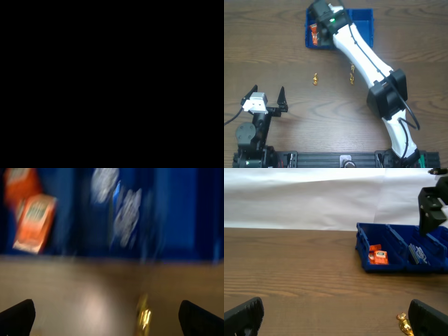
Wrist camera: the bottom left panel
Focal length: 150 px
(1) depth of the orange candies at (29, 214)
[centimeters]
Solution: 18.8 centimeters
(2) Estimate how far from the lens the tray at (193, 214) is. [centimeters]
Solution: 24.6 centimeters
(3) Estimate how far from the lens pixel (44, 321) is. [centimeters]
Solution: 22.3 centimeters
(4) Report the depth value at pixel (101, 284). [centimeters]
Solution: 23.6 centimeters
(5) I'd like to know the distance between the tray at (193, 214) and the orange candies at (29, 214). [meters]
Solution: 0.239 meters
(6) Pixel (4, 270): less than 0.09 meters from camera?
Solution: No
